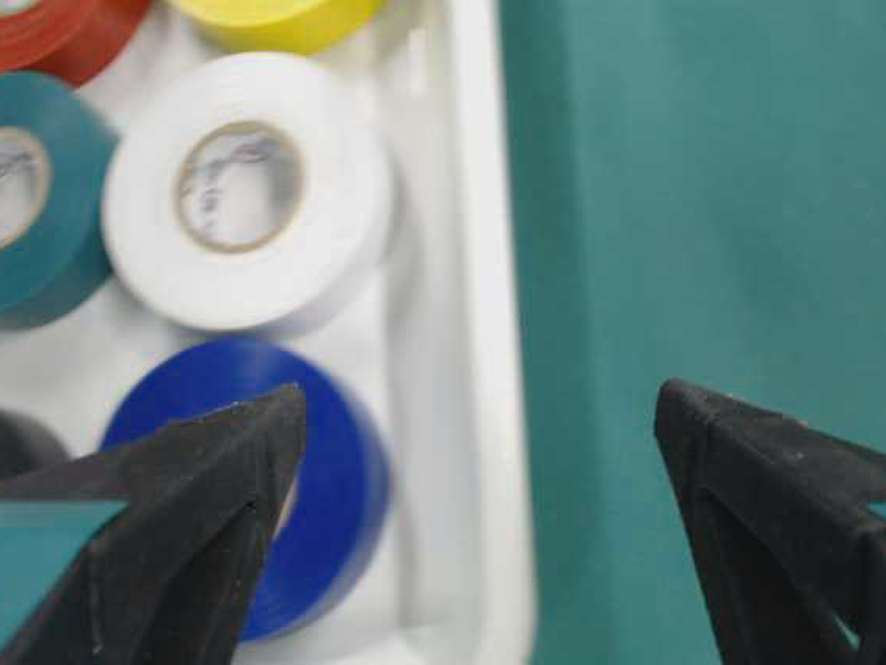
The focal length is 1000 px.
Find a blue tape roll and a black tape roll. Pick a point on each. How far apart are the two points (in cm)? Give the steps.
Blue tape roll: pixel (33, 149), depth ≈ 28.1 cm
Black tape roll: pixel (2, 446), depth ≈ 26.4 cm
Difference across the image ≈ 8.2 cm
Depth difference = 28.1 - 26.4 = 1.7 cm
Distance = sqrt(difference across the image^2 + depth difference^2) = sqrt(8.2^2 + 1.7^2) = 8.4 cm
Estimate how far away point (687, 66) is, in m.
0.265
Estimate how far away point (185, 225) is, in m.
0.262
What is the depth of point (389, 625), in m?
0.249
